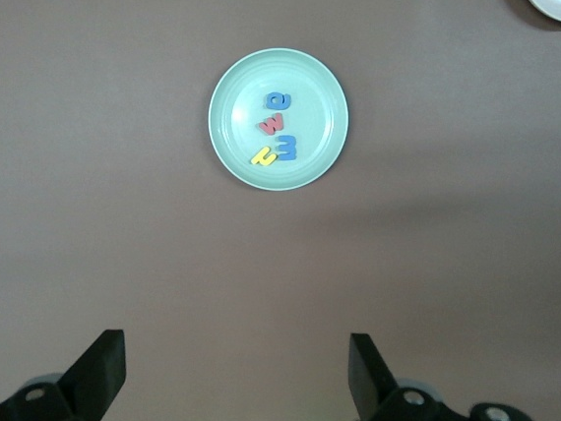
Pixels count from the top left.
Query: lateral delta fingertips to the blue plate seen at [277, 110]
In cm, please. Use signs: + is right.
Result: +3.2
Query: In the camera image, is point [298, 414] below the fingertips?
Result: yes
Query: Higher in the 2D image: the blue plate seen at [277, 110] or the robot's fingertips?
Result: the blue plate seen at [277, 110]
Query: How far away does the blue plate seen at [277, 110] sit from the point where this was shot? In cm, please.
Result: 56.1
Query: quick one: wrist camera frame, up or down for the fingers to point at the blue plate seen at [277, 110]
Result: up
